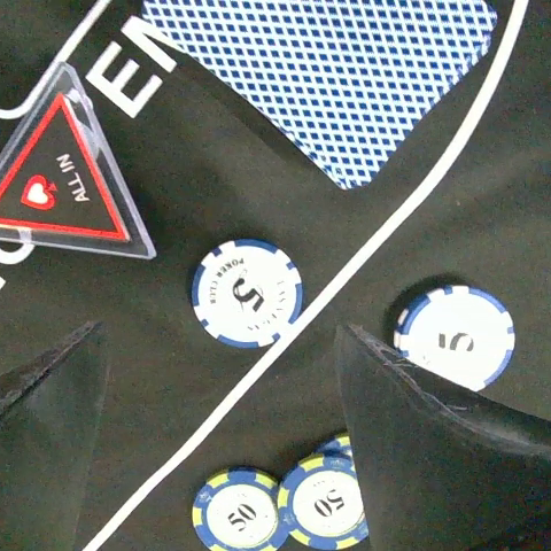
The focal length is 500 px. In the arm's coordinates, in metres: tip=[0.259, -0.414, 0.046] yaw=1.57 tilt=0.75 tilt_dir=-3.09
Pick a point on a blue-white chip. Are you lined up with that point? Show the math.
Blue-white chip: pixel (247, 287)
Spot straight below the gripper: (221, 313)
Gap right in the picture ≈ 0.009 m
Gap up in the picture ≈ 0.010 m
Picture right, in the arm's axes = (cos(yaw), sin(yaw)) = (cos(1.57), sin(1.57)) = (0.001, 1.000)
Picture up, in the arm's axes = (-sin(yaw), cos(yaw)) = (-1.000, 0.001)
Move = gap right · picture right + gap up · picture up = 0.009 · (0.001, 1.000) + 0.010 · (-1.000, 0.001) = (-0.010, 0.009) m
New position = tip + move = (0.259, -0.414) + (-0.010, 0.009) = (0.249, -0.405) m
Length of the move = √((-0.010)² + 0.009²) = 0.013 m
Lined up (within 0.02 m)? 0.013 < 0.02, so yes
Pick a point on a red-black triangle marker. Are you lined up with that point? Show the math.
Red-black triangle marker: pixel (51, 200)
Spot straight below the gripper: (221, 313)
Gap right in the picture ≈ -0.059 m
Gap up in the picture ≈ 0.041 m
Picture right, in the arm's axes = (cos(yaw), sin(yaw)) = (cos(1.57), sin(1.57)) = (0.001, 1.000)
Picture up, in the arm's axes = (-sin(yaw), cos(yaw)) = (-1.000, 0.001)
Move = gap right · picture right + gap up · picture up = -0.059 · (0.001, 1.000) + 0.041 · (-1.000, 0.001) = (-0.041, -0.059) m
New position = tip + move = (0.259, -0.414) + (-0.041, -0.059) = (0.218, -0.473) m
Length of the move = √((-0.041)² + (-0.059)²) = 0.072 m
Lined up (within 0.02 m)? 0.072 ≥ 0.02, so no
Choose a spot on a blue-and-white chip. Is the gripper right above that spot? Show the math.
Blue-and-white chip: pixel (233, 511)
Spot straight below the gripper: (221, 313)
Gap right in the picture ≈ 0.004 m
Gap up in the picture ≈ -0.080 m
Picture right, in the arm's axes = (cos(yaw), sin(yaw)) = (cos(1.57), sin(1.57)) = (0.001, 1.000)
Picture up, in the arm's axes = (-sin(yaw), cos(yaw)) = (-1.000, 0.001)
Move = gap right · picture right + gap up · picture up = 0.004 · (0.001, 1.000) + (-0.080) · (-1.000, 0.001) = (0.080, 0.004) m
New position = tip + move = (0.259, -0.414) + (0.080, 0.004) = (0.339, -0.410) m
Length of the move = √(0.080² + 0.004²) = 0.080 m
Lined up (within 0.02 m)? 0.080 ≥ 0.02, so no
